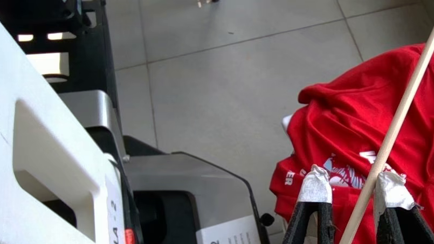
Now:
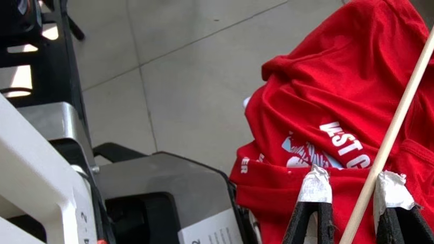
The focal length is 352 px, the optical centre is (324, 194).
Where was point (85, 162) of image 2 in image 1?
[117, 151]
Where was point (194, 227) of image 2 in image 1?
[214, 228]
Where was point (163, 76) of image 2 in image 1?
[171, 77]
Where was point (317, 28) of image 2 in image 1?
[359, 67]
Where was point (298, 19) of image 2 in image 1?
[311, 47]
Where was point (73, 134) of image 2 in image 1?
[106, 123]
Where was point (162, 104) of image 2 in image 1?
[167, 104]
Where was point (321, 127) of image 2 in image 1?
[360, 153]
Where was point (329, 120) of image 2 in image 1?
[367, 149]
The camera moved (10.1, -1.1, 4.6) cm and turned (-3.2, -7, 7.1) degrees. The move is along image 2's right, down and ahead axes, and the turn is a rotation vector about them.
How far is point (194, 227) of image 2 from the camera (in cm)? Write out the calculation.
Match in image 1: (214, 228)
Lens distortion: small
Corrected for the turn = (214, 228) rotated by (3.2, 7, -7.1) degrees = (264, 218)
Shift in x = 264 − 194 = 70 px
Pixels from centre = 264 − 324 = -60 px
Depth = (focal length × move right − pixels from centre × move ahead) / shift = (352 × 10.1 − (-60) × 4.6) / 70 = (3555.2 − (-276)) / 70 = 3831.2 / 70 = 54.7 cm
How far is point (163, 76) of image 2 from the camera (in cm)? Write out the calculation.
Match in image 1: (171, 77)
Lens distortion: small
Corrected for the turn = (171, 77) rotated by (3.2, 7, -7.1) degrees = (204, 78)
Shift in x = 204 − 163 = 41 px
Pixels from centre = 204 − 324 = -120 px
Depth = (focal length × move right − pixels from centre × move ahead) / shift = (352 × 10.1 − (-120) × 4.6) / 41 = (3555.2 − (-552)) / 41 = 4107.2 / 41 = 100.2 cm
